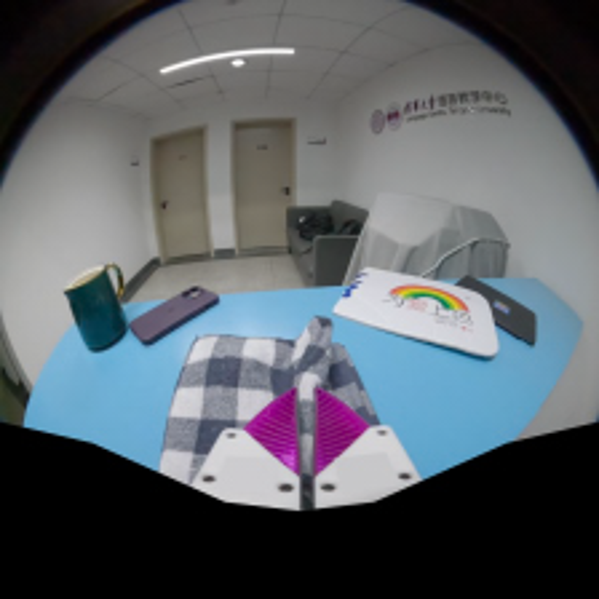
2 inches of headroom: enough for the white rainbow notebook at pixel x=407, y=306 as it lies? Yes.
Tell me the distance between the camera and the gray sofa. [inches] The gray sofa has a depth from the camera of 68 inches.
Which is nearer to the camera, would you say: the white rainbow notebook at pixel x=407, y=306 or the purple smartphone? Between the white rainbow notebook at pixel x=407, y=306 and the purple smartphone, the lens is nearest to the purple smartphone.
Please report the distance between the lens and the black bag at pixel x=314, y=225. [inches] The black bag at pixel x=314, y=225 has a depth from the camera of 105 inches.
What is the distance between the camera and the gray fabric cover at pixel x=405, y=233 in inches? The scene depth at the gray fabric cover at pixel x=405, y=233 is 31 inches.
